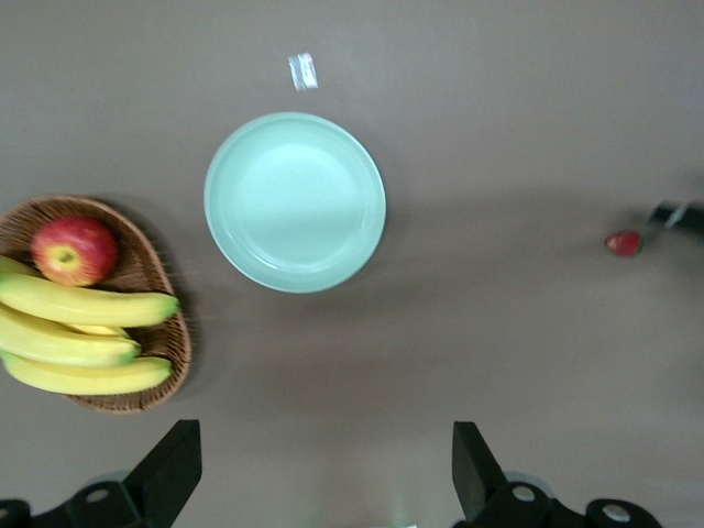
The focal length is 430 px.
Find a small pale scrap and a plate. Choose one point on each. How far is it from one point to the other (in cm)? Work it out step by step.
Small pale scrap: at (301, 65), depth ≈ 44.9 cm
Plate: at (297, 200), depth ≈ 48.7 cm
Gap across the image ≈ 13.8 cm
Depth gap = 48.7 − 44.9 = 3.8 cm
Distance = √(gap across the image² + depth gap²) = √(13.8² + 3.8²) = 14.3 cm
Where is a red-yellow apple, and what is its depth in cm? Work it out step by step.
Location: (74, 248)
Opposite edges: (75, 217), (75, 285)
Size in the image = 285 − 217 = 68 px
Actual size ≈ 7.3 cm
Distance = focal length × actual size ÷ size in the image = 430 × 7.3 ÷ 68 = 46.2 cm
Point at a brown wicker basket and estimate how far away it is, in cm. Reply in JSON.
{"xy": [140, 272], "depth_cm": 51.1}
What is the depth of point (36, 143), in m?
0.47
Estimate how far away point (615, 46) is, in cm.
44.3
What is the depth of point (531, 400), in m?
0.58
